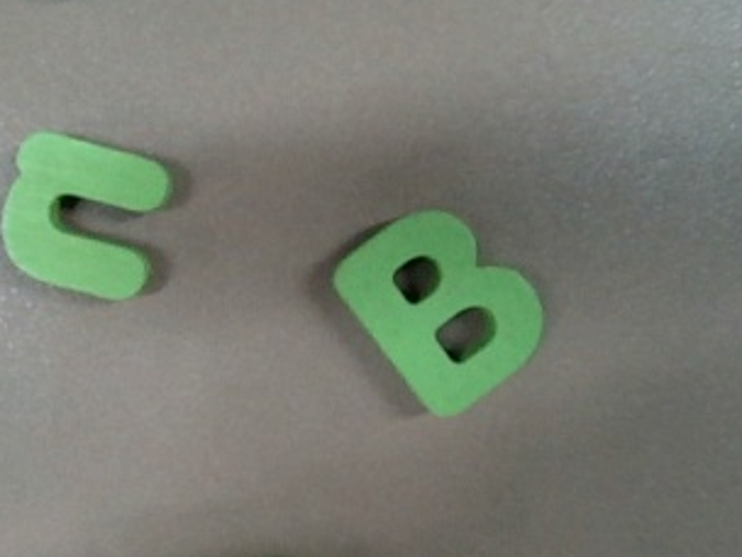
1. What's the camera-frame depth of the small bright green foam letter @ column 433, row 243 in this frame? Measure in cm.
Approximately 15.0 cm.
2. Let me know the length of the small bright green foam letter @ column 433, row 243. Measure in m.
It's 0.031 m long.
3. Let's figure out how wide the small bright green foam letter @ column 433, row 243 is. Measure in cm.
Somewhere near 2.2 cm.
